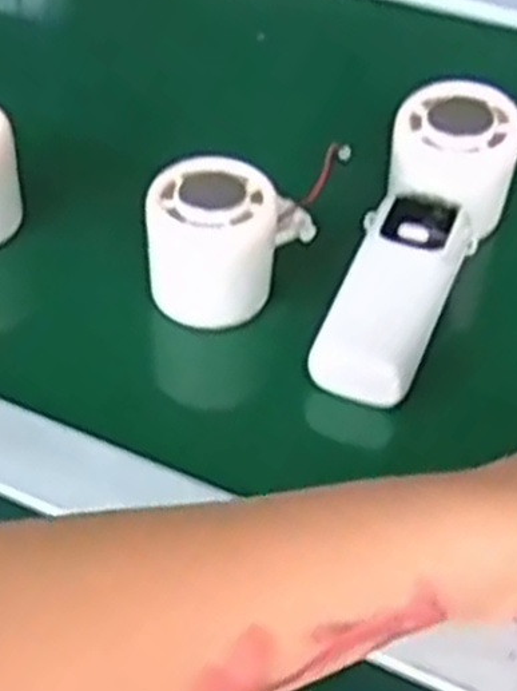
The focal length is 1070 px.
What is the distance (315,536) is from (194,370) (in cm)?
25.8

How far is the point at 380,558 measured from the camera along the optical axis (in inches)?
11.01

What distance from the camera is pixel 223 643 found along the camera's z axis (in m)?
0.252

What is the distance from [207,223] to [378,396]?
0.102 meters

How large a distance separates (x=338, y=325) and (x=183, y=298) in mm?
70

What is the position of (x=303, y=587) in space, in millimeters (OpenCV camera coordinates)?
(11, 61, 267)

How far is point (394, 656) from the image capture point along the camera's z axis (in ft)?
1.194

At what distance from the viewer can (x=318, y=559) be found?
273mm

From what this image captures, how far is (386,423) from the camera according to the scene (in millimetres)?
467

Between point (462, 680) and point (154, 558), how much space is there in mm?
155

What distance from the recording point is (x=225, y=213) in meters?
0.463

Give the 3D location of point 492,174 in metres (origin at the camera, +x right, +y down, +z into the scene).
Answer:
(0.104, -0.075, 0.507)

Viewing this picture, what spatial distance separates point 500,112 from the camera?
0.517 metres

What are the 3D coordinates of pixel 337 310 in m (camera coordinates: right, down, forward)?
(0.033, -0.014, 0.467)

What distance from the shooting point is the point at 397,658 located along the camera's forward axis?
36.3 cm

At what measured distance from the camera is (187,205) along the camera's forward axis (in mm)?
467
